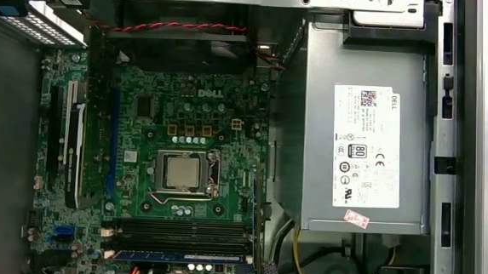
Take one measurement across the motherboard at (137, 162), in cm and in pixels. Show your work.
Physical size ≈ 24.1 cm
Opposite edges: (37, 151), (265, 177)
Size in pixels = √((265 - 37)² + (177 - 151)²) = 229 px
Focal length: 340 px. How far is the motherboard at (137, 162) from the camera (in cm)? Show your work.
Distance = focal length · physical size / size in pixels = 340 · 24.1 / 229 = 35.8 cm
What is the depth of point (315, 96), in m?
0.22
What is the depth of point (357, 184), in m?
0.21
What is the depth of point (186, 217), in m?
0.35
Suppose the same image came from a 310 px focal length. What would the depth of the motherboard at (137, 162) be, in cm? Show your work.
Distance = focal length · physical size / size in pixels = 310 · 24.1 / 229 = 32.6 cm
